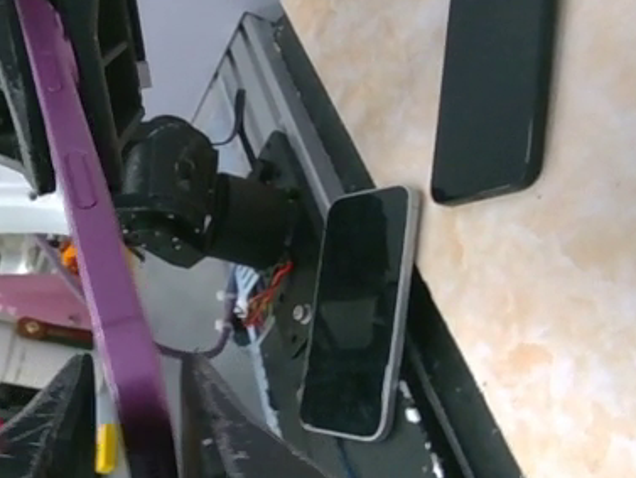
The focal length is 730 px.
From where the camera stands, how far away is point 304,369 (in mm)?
465

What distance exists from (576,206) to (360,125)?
0.203 metres

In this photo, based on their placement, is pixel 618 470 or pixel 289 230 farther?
pixel 289 230

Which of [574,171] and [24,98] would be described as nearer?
[24,98]

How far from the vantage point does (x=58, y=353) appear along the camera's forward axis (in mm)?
837

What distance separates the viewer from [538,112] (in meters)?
0.372

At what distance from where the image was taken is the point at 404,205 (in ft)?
1.432

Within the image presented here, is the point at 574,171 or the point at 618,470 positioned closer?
the point at 618,470

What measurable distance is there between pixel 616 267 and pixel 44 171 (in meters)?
0.238

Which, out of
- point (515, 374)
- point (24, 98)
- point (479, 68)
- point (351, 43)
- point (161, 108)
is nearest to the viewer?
point (24, 98)

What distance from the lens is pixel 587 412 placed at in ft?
1.029

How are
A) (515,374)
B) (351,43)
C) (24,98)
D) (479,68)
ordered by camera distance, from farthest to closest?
(351,43) > (479,68) > (515,374) > (24,98)

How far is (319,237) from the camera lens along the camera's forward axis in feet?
1.666

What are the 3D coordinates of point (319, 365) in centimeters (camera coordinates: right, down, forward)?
(-0.1, 7.8, 45.5)

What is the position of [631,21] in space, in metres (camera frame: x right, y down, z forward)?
(0.130, -0.092, 0.348)

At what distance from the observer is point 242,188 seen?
0.522 meters

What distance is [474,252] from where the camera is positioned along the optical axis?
39.2 centimetres

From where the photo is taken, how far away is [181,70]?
796mm

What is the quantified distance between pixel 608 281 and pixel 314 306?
19.5cm

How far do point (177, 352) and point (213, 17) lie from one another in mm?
352

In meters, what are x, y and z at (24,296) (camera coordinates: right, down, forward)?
(-0.393, 0.077, 0.928)

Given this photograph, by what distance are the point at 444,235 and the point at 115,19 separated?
23.8cm

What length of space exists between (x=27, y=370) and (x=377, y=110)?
551 mm
